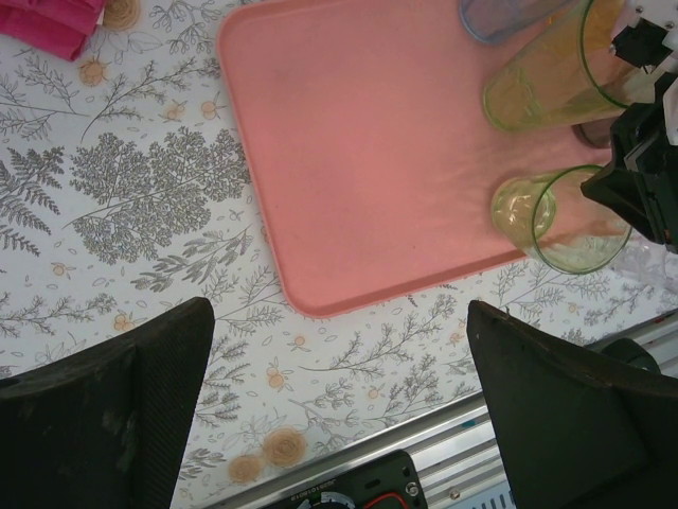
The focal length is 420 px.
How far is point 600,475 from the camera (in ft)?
0.238

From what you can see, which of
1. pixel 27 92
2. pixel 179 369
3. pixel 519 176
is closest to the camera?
pixel 179 369

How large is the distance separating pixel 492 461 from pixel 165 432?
0.416 meters

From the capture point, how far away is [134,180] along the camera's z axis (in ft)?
1.127

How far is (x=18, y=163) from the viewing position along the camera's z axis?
32.8cm

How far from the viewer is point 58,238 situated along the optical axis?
338mm

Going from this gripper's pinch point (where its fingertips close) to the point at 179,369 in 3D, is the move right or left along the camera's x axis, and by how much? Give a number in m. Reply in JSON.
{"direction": "left", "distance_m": 0.046}

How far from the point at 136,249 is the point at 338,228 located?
17.4 centimetres

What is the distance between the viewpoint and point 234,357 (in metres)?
0.372

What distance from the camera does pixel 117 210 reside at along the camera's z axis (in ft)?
1.127

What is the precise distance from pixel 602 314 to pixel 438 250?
200mm

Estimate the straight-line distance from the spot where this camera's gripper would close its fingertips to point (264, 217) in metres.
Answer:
0.218

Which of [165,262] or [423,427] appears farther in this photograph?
[423,427]

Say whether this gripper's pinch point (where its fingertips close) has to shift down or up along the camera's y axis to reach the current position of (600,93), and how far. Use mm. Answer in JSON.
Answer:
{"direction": "up", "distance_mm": 118}

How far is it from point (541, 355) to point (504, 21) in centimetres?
33.7

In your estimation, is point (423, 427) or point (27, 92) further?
point (423, 427)

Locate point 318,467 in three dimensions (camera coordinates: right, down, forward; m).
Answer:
(-0.016, 0.203, 0.396)

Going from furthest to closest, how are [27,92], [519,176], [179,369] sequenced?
[519,176] → [27,92] → [179,369]

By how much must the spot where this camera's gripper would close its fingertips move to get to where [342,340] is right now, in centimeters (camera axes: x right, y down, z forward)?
(0.6, 6.1, 23.8)

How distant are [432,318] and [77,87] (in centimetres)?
36.6

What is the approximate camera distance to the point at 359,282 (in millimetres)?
381

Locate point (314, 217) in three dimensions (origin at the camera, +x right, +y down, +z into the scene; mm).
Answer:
(-18, -33, 368)

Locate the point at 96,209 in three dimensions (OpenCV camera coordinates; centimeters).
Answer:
(-19.7, -3.8, 34.1)

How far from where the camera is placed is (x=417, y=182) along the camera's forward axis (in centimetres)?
38.2

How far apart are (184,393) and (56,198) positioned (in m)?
0.293

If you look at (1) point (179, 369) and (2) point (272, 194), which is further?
(2) point (272, 194)

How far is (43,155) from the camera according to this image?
0.330m
